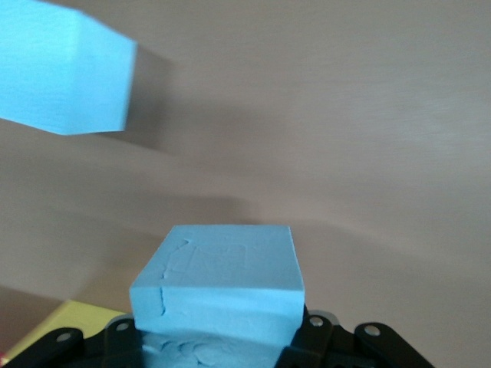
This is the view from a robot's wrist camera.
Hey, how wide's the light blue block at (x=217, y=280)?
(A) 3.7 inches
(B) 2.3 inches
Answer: (B)
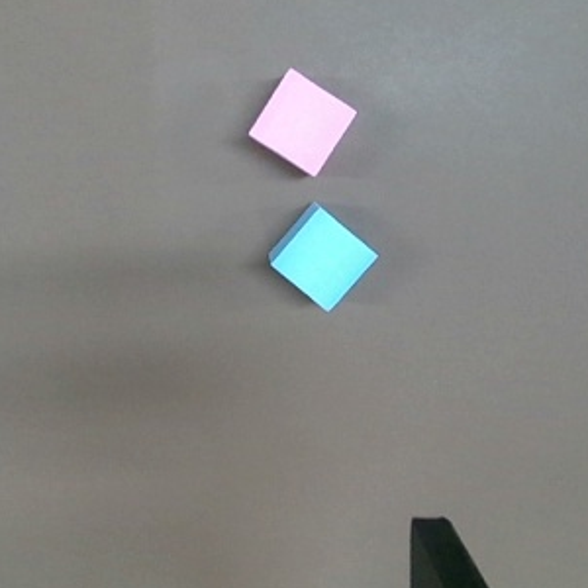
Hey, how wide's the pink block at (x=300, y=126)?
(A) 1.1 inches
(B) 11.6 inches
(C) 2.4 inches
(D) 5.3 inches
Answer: (C)
